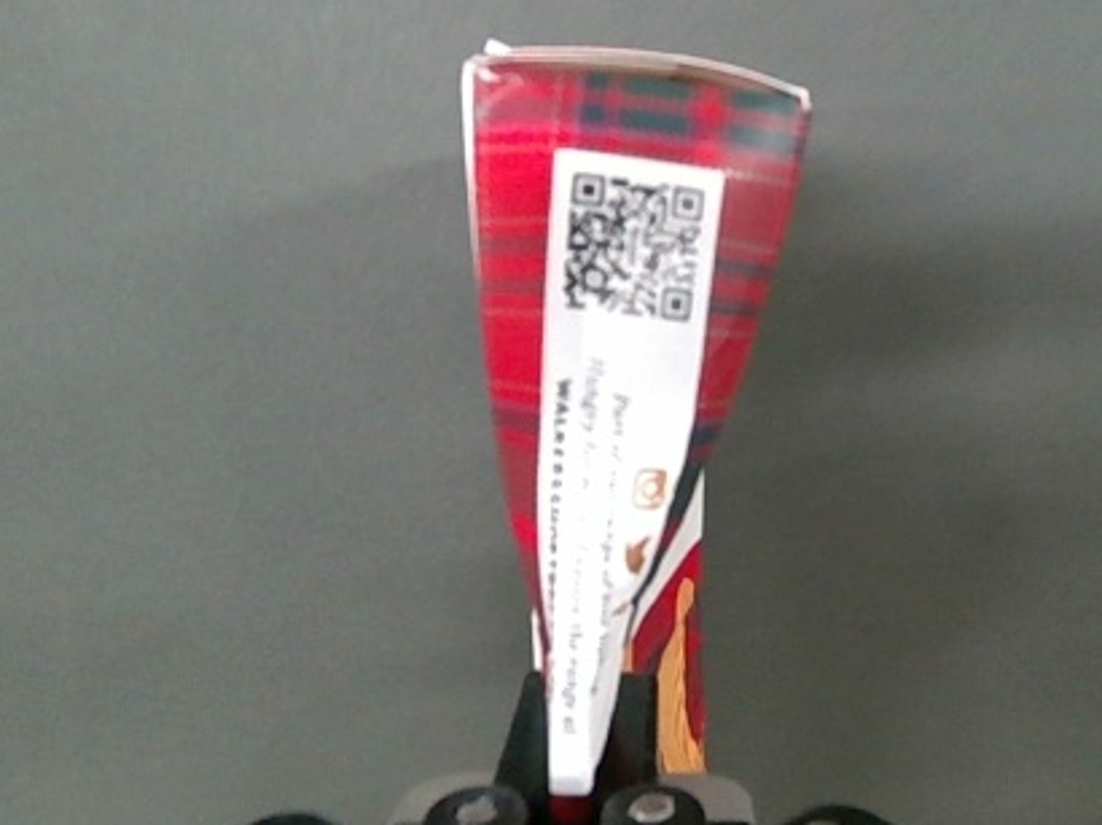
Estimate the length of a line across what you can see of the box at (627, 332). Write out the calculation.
Actual size ≈ 7.7 cm
Edge pixels: (614, 699), (638, 51)
Apparent size = √((638 − 614)² + (699 − 51)²) = 648 px
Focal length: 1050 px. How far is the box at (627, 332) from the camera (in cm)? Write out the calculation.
Depth = focal length × actual size / apparent size = 1050 × 7.7 / 648 = 12.5 cm
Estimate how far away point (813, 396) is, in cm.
26.4
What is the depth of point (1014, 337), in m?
0.26
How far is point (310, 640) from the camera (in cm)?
27.9
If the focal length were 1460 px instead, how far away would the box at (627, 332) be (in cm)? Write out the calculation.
Depth = focal length × actual size / apparent size = 1460 × 7.7 / 648 = 17.3 cm
